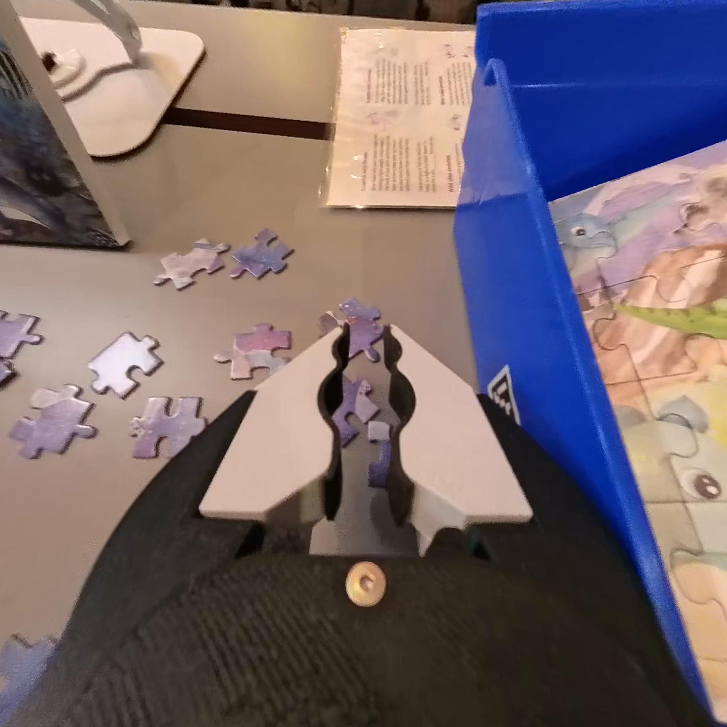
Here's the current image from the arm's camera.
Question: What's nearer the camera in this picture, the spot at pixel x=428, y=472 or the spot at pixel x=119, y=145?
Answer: the spot at pixel x=428, y=472

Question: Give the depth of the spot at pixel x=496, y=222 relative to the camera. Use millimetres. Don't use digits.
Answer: one hundred twenty millimetres

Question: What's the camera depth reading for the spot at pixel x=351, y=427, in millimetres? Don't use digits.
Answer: one hundred sixty-six millimetres

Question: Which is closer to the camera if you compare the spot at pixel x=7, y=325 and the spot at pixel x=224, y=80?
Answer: the spot at pixel x=7, y=325

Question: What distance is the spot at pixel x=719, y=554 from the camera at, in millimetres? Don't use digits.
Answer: one hundred twelve millimetres

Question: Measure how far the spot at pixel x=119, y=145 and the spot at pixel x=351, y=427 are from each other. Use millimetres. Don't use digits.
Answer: two hundred seventy-three millimetres

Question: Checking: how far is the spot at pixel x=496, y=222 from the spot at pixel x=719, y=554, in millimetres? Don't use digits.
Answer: one hundred thirty-eight millimetres

